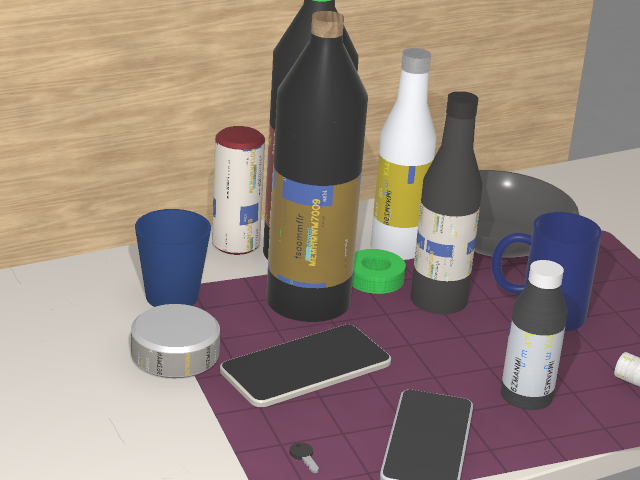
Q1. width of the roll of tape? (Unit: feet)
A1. 0.2

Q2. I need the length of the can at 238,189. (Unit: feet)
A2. 0.5

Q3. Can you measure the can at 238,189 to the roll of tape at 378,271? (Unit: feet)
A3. 0.6

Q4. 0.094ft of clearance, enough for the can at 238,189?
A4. no

